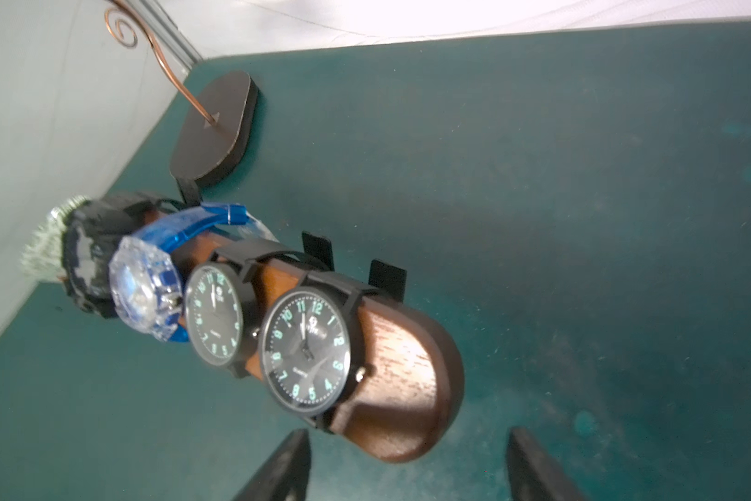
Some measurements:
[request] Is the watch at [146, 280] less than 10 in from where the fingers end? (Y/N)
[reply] Y
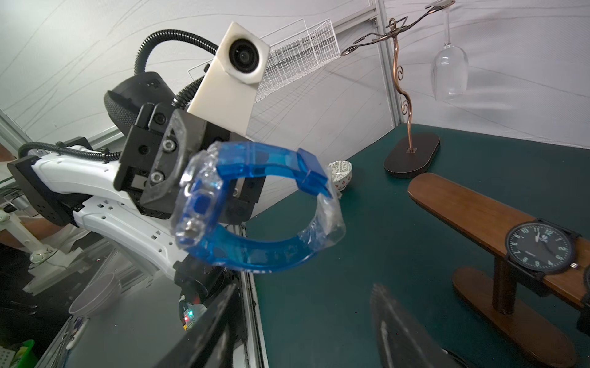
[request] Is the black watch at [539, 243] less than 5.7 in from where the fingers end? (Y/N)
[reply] N
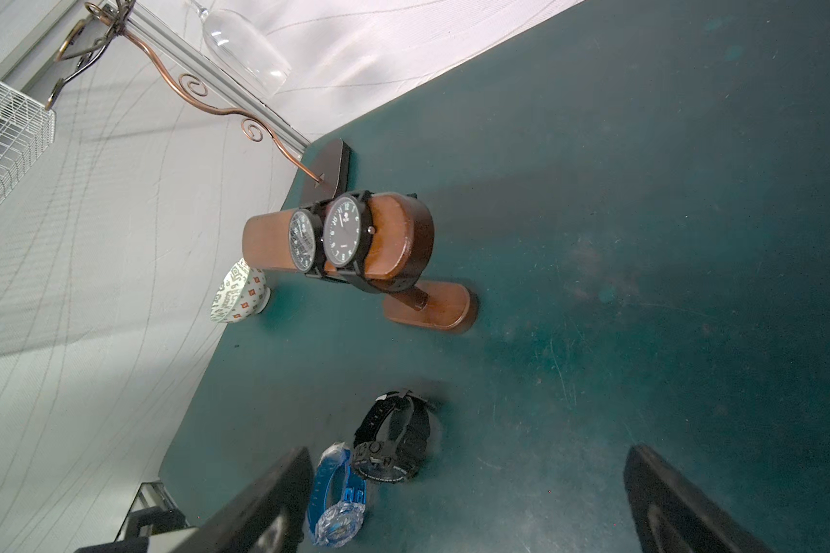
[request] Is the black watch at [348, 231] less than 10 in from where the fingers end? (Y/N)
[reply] Y
